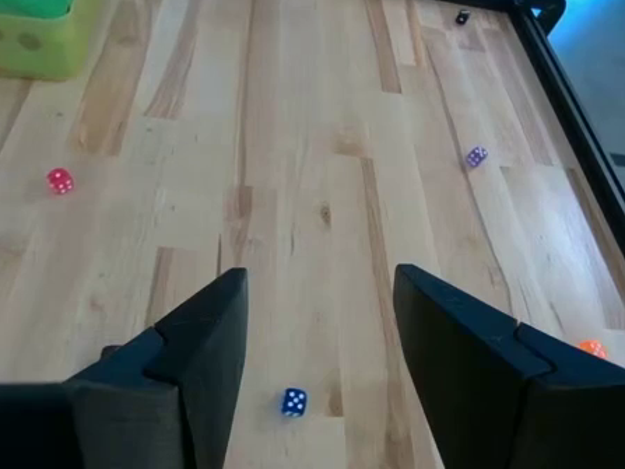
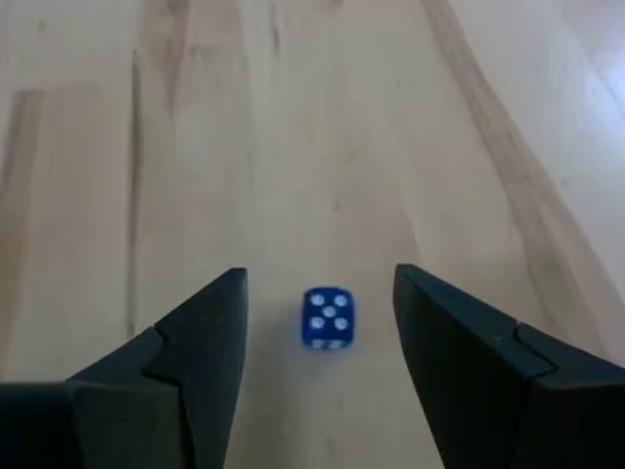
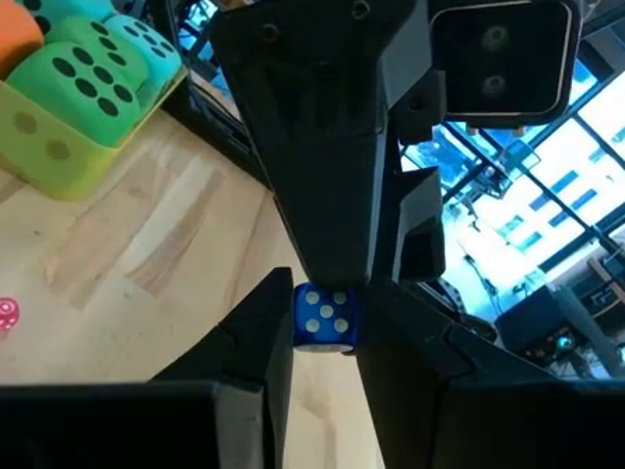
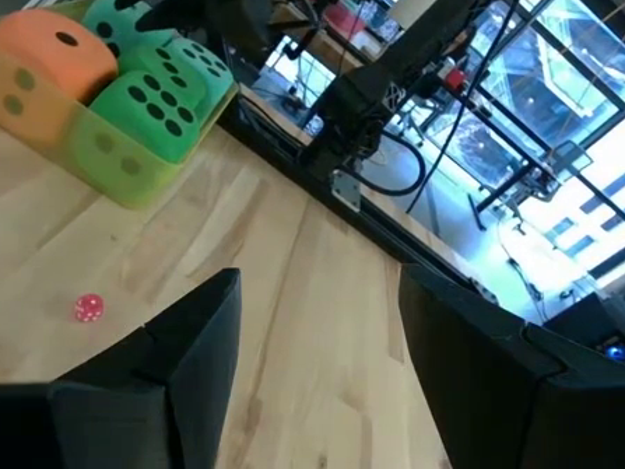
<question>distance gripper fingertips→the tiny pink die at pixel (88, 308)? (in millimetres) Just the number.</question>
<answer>239</answer>
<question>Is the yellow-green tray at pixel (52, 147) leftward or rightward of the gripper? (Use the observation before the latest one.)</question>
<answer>left</answer>
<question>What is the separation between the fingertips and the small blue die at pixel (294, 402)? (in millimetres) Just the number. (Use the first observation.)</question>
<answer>191</answer>
